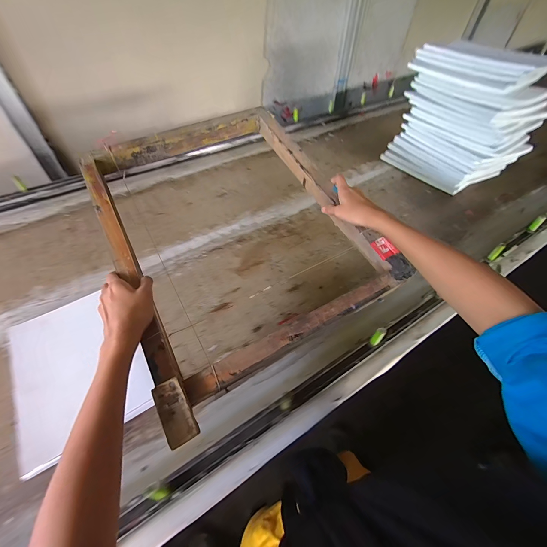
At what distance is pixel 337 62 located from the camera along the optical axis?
1343 millimetres

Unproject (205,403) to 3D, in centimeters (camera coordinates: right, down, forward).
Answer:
(-10.9, 21.0, 43.2)

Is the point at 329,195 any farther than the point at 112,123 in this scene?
No

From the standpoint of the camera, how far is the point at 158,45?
3.362ft

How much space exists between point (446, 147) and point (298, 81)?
2.819 ft

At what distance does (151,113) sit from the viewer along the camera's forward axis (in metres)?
1.137

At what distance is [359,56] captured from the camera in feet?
4.515

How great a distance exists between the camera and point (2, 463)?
376 millimetres

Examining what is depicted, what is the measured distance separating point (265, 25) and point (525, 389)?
1.443 m

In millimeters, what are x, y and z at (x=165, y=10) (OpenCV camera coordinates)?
(-390, -954, 971)

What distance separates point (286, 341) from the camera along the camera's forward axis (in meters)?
0.358

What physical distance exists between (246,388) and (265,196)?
1.829 ft

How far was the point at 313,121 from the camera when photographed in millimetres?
1067

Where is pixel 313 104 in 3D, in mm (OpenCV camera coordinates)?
(213, -896, 1419)

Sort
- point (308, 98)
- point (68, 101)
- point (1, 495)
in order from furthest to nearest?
1. point (308, 98)
2. point (68, 101)
3. point (1, 495)

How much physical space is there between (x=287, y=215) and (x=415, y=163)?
19.25 inches

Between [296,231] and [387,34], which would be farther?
[387,34]

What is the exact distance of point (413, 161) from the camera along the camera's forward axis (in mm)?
884

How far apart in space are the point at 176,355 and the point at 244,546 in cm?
30.2

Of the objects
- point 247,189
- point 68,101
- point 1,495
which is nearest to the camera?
point 1,495

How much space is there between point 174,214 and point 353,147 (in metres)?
0.702

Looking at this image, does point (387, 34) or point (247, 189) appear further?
point (387, 34)

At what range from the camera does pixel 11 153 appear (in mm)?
1127
